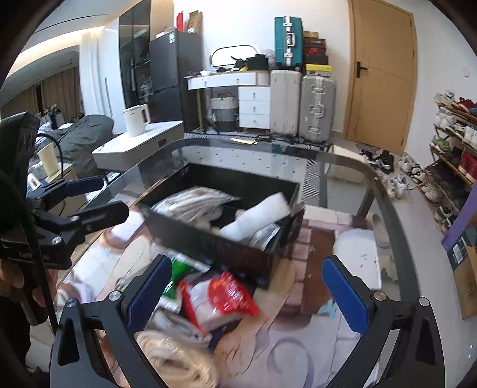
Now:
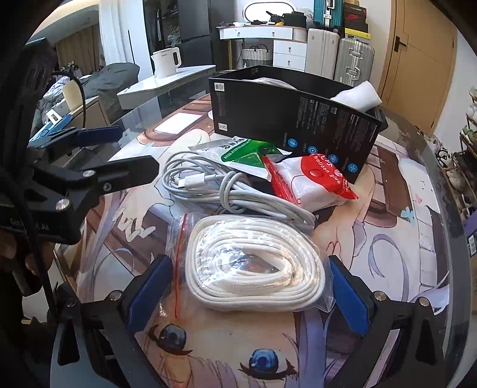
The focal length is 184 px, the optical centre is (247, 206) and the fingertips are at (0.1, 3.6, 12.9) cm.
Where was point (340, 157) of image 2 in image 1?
[248, 274]
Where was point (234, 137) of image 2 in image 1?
[168, 250]
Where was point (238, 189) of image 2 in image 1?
[157, 318]
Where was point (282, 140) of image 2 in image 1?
[202, 257]
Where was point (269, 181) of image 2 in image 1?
[179, 310]
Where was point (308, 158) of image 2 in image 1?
[216, 282]
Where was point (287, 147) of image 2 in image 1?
[206, 263]
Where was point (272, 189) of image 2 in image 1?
[186, 311]
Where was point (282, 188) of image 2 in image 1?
[191, 312]
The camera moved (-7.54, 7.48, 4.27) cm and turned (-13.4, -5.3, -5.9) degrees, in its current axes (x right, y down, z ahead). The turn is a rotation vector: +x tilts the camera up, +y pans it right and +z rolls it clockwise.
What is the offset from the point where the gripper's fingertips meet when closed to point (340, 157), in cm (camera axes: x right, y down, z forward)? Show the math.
Same point in image 1: (248, 274)
Lens distortion: too large to triangulate
Estimated depth ≈ 15.3 cm
Right of the camera ≈ 8.8 cm
Down from the camera ≈ -4.6 cm
From the fingertips = (right, down, depth) - fingertips = (8.8, -4.6, 15.3) - (0.1, 3.6, 12.9) = (8.7, -8.2, 2.4) cm
Between the fingers? no
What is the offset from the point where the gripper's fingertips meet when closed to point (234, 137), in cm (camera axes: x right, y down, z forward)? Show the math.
Same point in image 1: (168, 250)
Lens distortion: too large to triangulate
Estimated depth ≈ 20.2 cm
Right of the camera ≈ -1.5 cm
Down from the camera ≈ -8.0 cm
From the fingertips = (right, down, depth) - fingertips = (-1.5, -8.0, 20.2) - (0.1, 3.6, 12.9) = (-1.6, -11.6, 7.3) cm
Between the fingers? no
